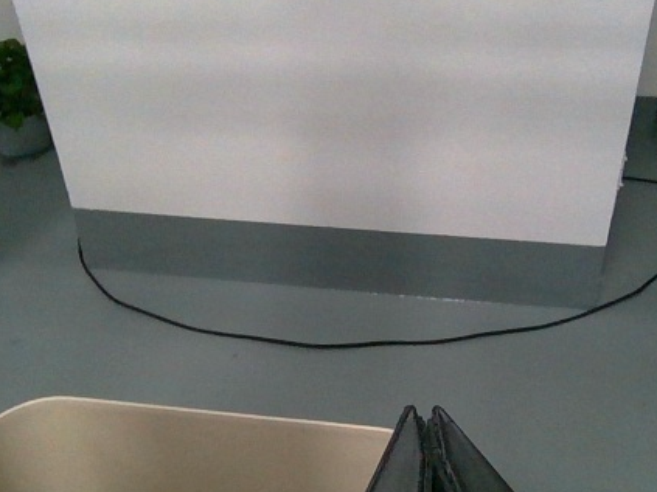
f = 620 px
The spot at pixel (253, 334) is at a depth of 961 millimetres.
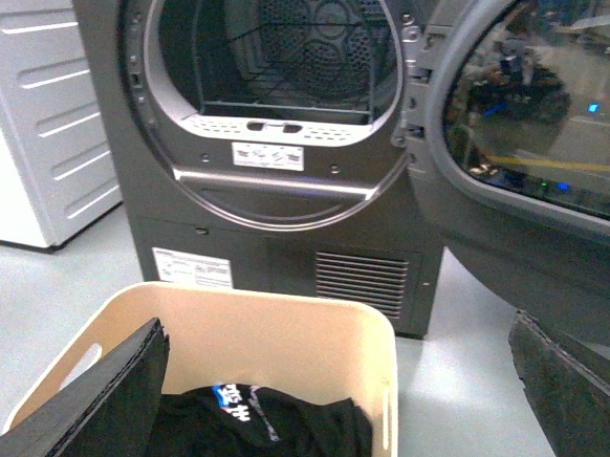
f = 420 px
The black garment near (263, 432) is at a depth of 527 millimetres.
